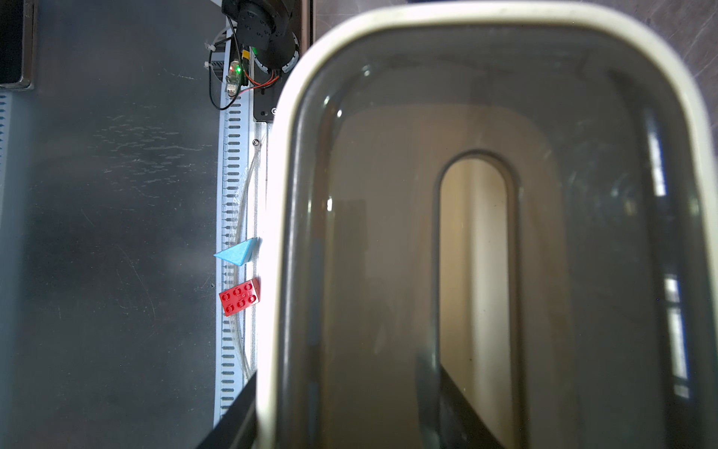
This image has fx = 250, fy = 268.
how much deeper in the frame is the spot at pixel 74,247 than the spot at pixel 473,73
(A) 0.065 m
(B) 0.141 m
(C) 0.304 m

(C)

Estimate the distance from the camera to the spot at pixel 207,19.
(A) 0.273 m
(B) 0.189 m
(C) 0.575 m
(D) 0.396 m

(D)

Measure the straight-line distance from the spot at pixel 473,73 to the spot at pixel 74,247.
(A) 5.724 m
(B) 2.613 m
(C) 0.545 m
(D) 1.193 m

(C)

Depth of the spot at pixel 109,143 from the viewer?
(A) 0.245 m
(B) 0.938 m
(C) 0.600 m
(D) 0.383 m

(D)

